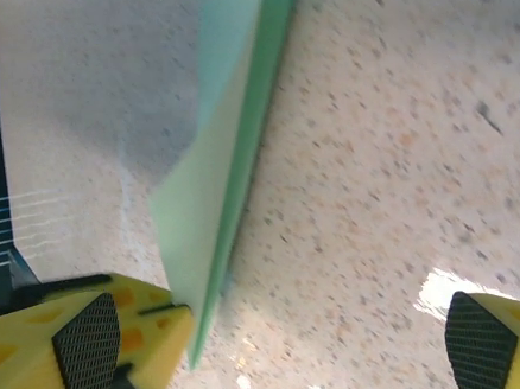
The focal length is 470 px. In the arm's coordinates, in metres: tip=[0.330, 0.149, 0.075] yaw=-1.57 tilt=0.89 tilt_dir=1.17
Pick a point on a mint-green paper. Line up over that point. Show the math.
Mint-green paper: at (239, 90)
Where the gripper would land: (459, 234)
Offset right in the image ≈ -0.106 m
Offset up in the image ≈ 0.041 m
Image right, in the arm's axes = (cos(yaw), sin(yaw)) = (cos(-1.57), sin(-1.57)) = (0.001, -1.000)
Image up, in the arm's axes = (-sin(yaw), cos(yaw)) = (1.000, 0.001)
Move = offset right × image right + offset up × image up = -0.106 × (0.001, -1.000) + 0.041 × (1.000, 0.001) = (0.041, 0.106) m
Goal = tip + move = (0.330, 0.149) + (0.041, 0.106) = (0.371, 0.255) m
Length of the move = √(0.041² + 0.106²) = 0.114 m
Lined up before moving (within 0.02 m)? 0.114 ≥ 0.02, so no
